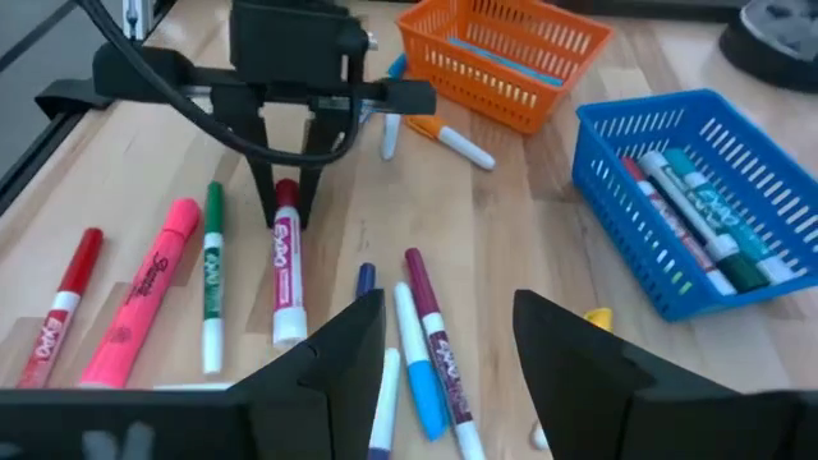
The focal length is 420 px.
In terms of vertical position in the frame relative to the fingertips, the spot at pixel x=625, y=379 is further down.
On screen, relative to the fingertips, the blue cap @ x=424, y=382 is lower.
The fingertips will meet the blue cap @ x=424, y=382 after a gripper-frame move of 0.2 in to the left, 3.6 in down and 3.0 in forward.
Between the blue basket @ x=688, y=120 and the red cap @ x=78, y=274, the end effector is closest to the red cap.
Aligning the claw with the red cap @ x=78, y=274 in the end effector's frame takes 8.2 in to the left and 2.1 in down.
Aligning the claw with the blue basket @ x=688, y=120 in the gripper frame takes 7.7 in to the right and 1.0 in up.
